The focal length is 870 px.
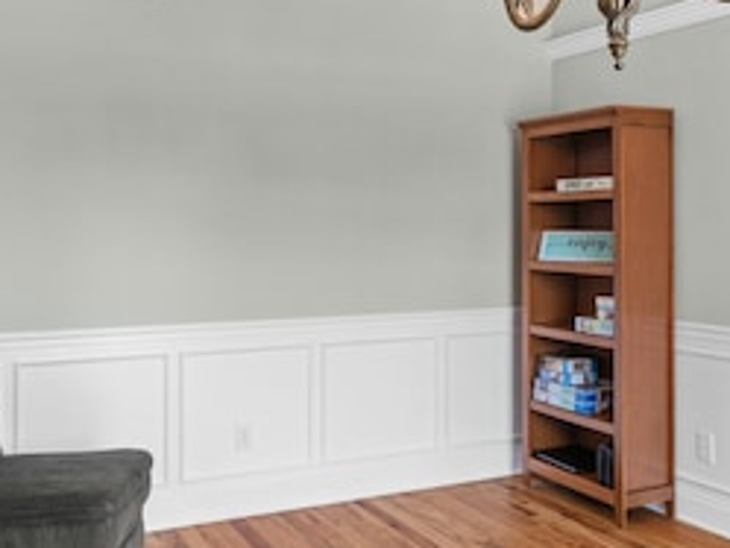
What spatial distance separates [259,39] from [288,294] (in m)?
1.16

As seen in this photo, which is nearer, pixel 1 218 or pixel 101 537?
pixel 101 537

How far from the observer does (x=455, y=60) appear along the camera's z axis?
14.2 feet

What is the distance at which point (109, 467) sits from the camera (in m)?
3.04

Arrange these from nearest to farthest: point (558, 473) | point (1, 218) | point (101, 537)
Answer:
point (101, 537), point (1, 218), point (558, 473)

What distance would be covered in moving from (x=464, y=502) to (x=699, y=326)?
1.31 meters

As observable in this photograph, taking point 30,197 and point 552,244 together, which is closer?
point 30,197

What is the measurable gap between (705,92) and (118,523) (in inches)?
112

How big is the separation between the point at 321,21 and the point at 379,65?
356 mm

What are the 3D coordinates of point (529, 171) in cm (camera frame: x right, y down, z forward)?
(81, -51, 428)

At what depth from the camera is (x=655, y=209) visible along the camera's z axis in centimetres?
380

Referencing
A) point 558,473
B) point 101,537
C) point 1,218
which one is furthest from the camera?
point 558,473

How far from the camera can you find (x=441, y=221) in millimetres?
4341

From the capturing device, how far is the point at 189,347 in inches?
149

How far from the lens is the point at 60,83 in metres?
3.52

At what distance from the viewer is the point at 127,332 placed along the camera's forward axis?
12.0 feet

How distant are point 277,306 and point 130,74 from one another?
1.19 meters

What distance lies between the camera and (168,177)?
3.72m

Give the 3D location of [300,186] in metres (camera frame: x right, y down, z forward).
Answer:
(-0.30, -0.41, 3.99)

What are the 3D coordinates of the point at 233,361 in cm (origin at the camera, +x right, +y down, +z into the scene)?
(-58, 38, 388)

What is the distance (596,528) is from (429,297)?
4.30 ft

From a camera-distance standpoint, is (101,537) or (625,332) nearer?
(101,537)

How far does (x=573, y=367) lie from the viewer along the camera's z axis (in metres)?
4.12
